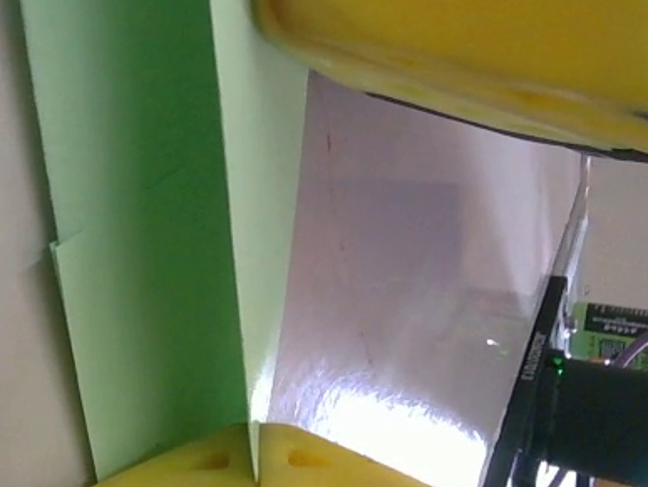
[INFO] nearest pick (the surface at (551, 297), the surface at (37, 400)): surface at (37, 400)
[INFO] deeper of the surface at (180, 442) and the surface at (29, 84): surface at (180, 442)
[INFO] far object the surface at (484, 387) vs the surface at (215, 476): surface at (484, 387)
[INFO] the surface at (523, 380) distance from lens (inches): 14.6
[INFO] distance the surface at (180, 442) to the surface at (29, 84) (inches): 2.0
